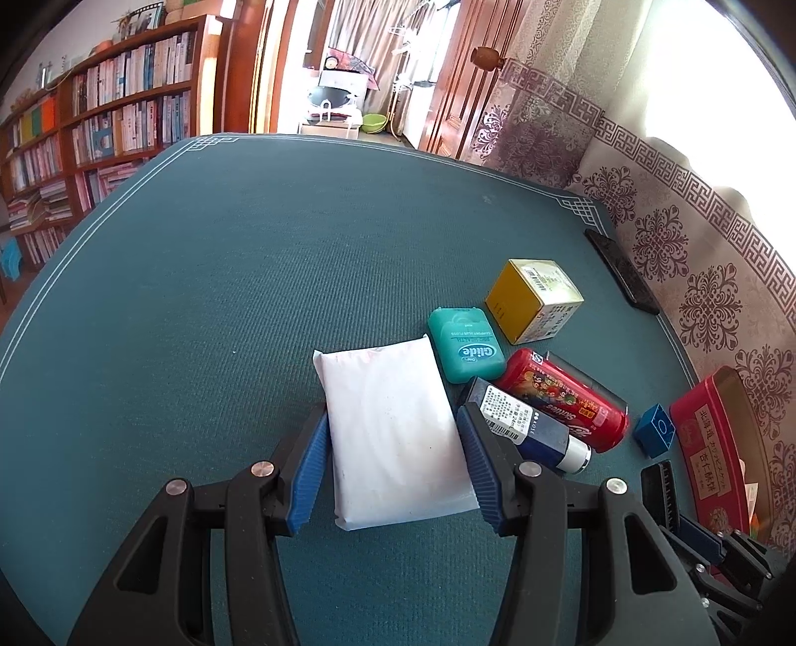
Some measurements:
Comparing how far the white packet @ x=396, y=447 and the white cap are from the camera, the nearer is the white packet.
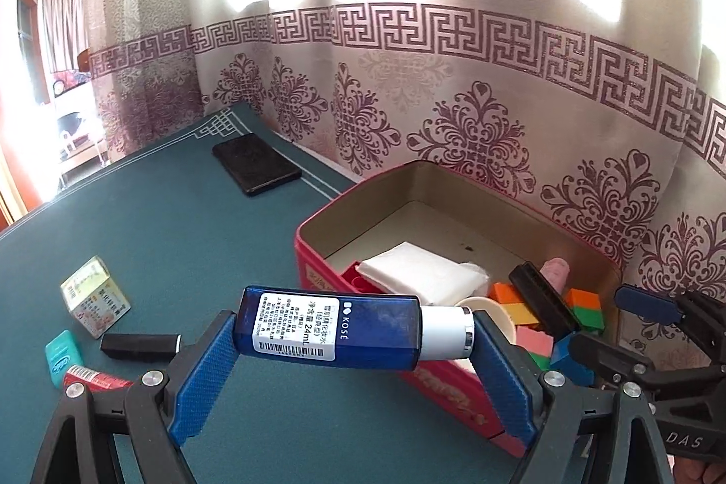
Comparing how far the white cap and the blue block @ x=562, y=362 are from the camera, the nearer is the white cap.
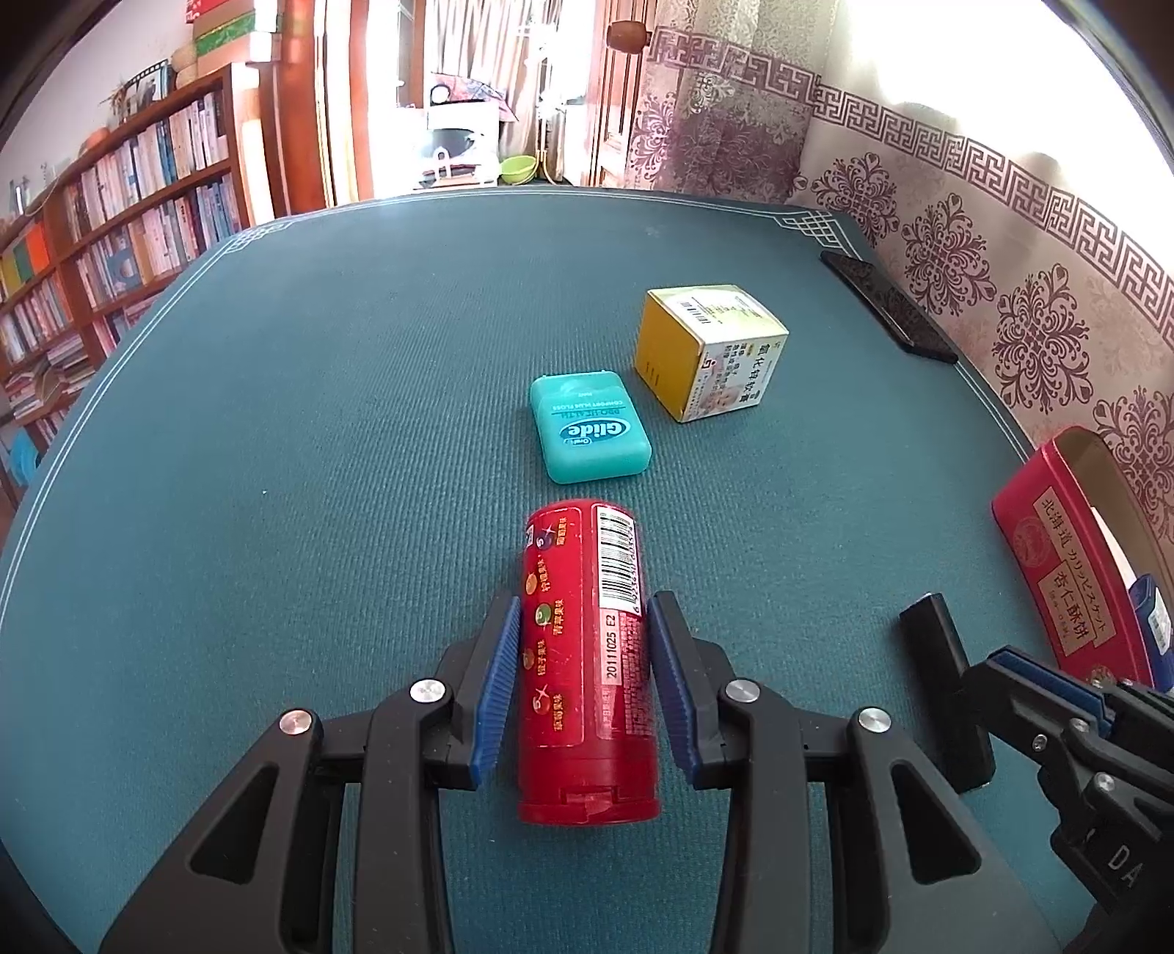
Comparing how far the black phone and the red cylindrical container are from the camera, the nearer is the red cylindrical container.
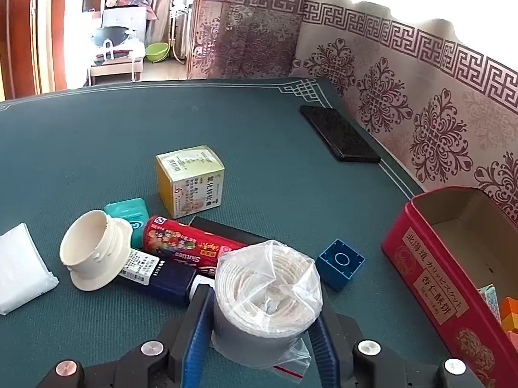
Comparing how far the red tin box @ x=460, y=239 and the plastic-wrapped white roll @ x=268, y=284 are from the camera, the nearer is the plastic-wrapped white roll.
